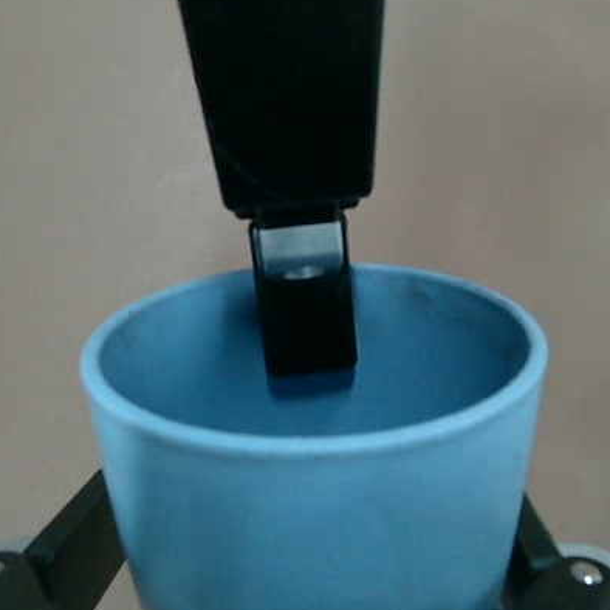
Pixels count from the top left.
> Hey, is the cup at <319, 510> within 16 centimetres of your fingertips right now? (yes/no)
Yes.
